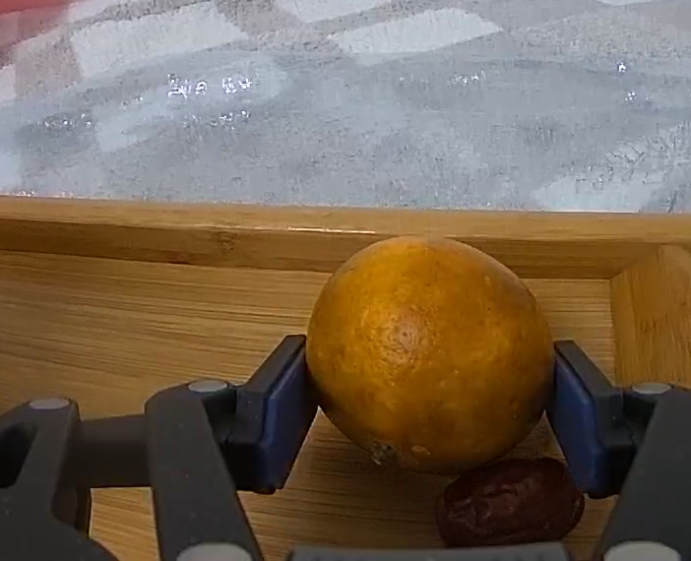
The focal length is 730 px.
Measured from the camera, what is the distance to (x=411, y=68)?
332 millimetres

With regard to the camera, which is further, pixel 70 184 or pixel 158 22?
pixel 158 22

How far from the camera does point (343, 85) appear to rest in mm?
327

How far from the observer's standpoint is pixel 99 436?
3.74 inches

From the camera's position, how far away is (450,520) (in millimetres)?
139

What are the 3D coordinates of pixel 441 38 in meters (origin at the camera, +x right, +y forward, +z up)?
(0.049, 0.368, 0.127)

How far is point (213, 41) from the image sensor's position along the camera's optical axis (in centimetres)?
39.8

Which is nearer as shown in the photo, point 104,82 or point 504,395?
point 504,395

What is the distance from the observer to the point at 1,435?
8.5 cm

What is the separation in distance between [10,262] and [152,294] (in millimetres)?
64

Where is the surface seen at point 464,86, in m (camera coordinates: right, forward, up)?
(0.051, 0.309, 0.085)

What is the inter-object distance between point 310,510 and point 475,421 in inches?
2.47

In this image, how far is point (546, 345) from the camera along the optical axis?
0.125 metres

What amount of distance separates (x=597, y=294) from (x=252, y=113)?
0.181 m

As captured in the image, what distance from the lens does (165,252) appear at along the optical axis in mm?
228

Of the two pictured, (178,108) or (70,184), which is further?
(178,108)

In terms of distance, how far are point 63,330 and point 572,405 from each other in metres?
0.162

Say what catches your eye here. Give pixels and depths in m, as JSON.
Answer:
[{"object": "big orange", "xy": [428, 365], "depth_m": 0.117}, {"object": "date", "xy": [507, 500], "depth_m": 0.137}]
